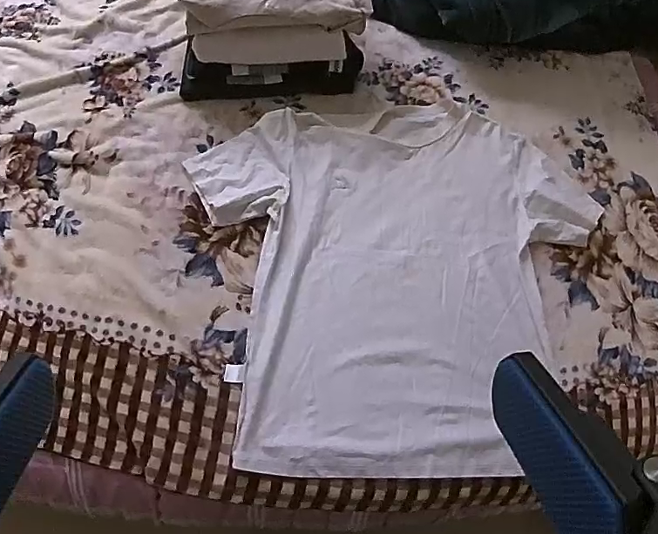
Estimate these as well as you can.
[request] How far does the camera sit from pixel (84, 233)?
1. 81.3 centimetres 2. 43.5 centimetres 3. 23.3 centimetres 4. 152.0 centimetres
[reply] 1. 81.3 centimetres
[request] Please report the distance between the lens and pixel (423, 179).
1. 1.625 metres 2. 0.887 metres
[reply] 2. 0.887 metres
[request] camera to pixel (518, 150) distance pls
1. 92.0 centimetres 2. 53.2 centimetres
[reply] 1. 92.0 centimetres
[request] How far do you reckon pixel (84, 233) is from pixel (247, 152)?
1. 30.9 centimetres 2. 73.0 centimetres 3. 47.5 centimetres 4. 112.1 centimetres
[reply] 1. 30.9 centimetres
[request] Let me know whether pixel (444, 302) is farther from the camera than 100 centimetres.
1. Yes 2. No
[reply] 2. No
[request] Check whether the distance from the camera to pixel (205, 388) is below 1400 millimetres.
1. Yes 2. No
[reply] 1. Yes
